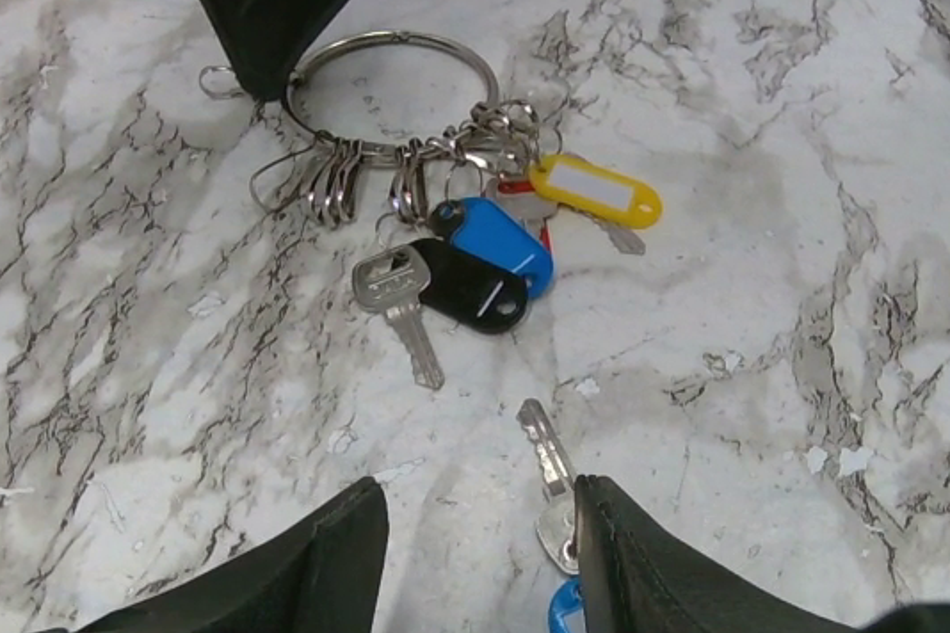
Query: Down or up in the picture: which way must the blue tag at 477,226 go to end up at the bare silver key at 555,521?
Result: down
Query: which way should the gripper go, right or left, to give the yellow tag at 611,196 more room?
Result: left
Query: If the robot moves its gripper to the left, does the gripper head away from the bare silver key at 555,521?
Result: yes
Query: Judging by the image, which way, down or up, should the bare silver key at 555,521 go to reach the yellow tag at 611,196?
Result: up
